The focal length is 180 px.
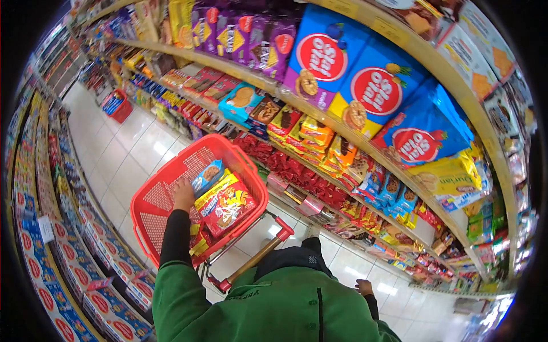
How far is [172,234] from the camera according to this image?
32.2cm

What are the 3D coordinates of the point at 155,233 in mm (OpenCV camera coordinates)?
(-376, 190, 439)

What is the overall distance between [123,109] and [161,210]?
1284 mm

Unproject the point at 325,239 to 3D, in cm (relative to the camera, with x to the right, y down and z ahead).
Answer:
(35.6, 46.0, 111.7)

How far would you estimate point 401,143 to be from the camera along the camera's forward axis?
251 millimetres

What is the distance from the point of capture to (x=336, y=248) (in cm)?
113.2

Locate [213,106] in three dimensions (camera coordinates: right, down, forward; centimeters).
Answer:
(-22.0, -24.0, 57.6)

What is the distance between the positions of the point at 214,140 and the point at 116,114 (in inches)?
56.88

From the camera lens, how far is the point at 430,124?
0.176m

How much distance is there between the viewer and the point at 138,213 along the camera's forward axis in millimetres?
406

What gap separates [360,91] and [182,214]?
46.7 cm

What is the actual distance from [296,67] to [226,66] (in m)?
0.195

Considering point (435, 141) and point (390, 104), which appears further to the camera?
point (390, 104)

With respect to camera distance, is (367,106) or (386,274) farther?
(386,274)

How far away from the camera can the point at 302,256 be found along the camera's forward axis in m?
0.410

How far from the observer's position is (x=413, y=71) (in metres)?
0.178

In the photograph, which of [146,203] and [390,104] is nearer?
[390,104]

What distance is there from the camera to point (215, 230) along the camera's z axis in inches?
18.17

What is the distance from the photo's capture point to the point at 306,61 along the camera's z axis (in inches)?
11.07

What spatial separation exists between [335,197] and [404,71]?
1.882 feet

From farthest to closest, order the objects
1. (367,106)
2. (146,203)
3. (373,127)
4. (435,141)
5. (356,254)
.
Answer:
(356,254), (146,203), (373,127), (367,106), (435,141)

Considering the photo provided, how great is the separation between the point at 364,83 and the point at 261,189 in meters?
0.336

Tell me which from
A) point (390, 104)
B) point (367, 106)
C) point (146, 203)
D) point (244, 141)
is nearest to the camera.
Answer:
point (390, 104)
